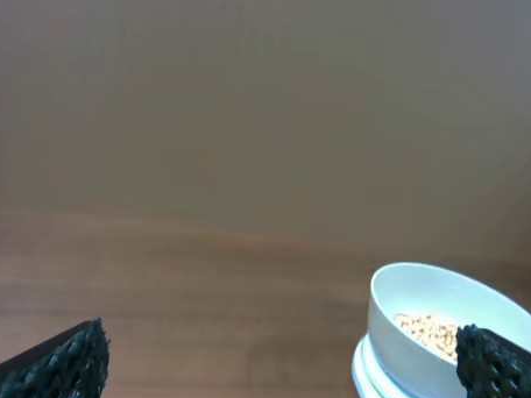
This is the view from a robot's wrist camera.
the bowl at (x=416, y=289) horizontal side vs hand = Right
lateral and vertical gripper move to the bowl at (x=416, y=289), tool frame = Right 13.8 centimetres, down 19.3 centimetres
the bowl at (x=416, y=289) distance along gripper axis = 27.0 centimetres
